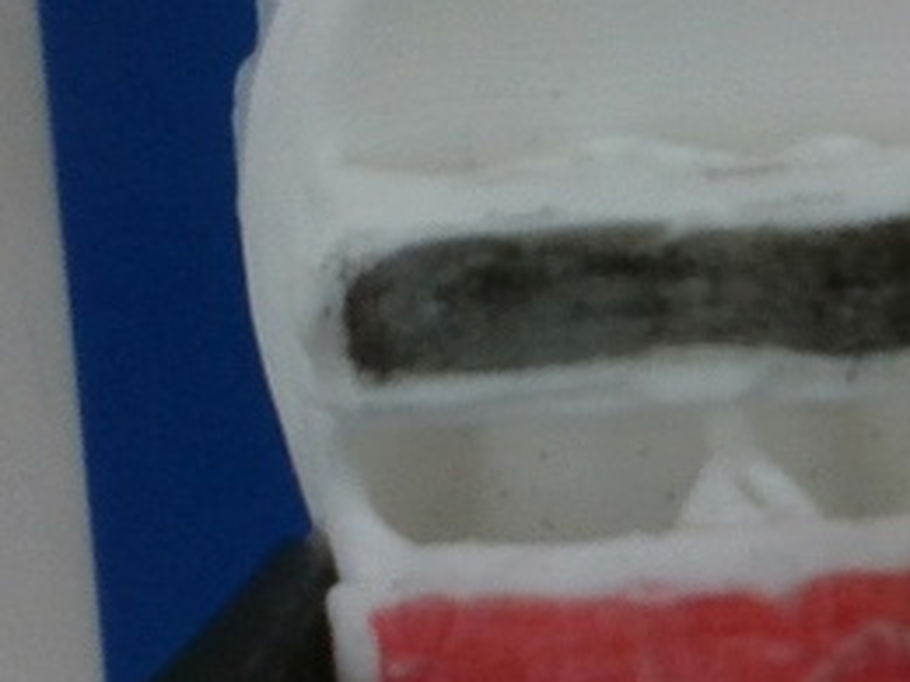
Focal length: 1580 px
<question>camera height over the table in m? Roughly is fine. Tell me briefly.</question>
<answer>The camera is 0.15 metres above the table.</answer>
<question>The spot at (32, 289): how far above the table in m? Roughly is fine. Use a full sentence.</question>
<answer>Relative to the table, the height of the spot at (32, 289) is 0.00 metres.</answer>
